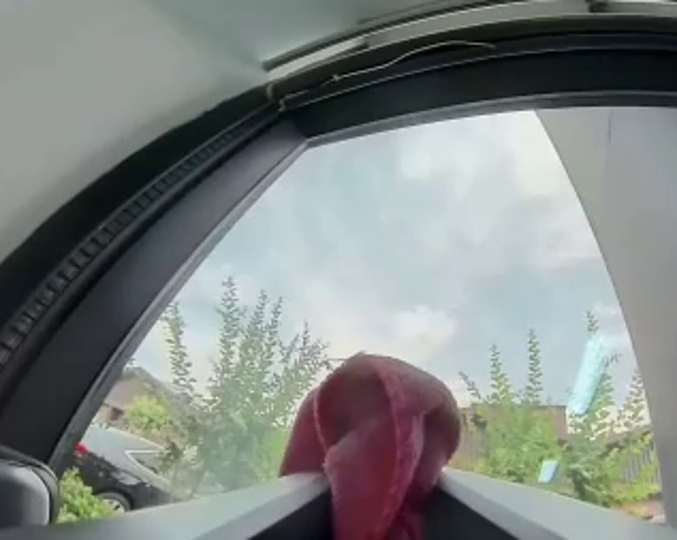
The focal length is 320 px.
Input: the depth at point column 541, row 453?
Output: Approximately 5.1 ft.
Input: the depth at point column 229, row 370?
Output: Approximately 9.6 ft.
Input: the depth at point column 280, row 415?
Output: Approximately 9.5 ft.
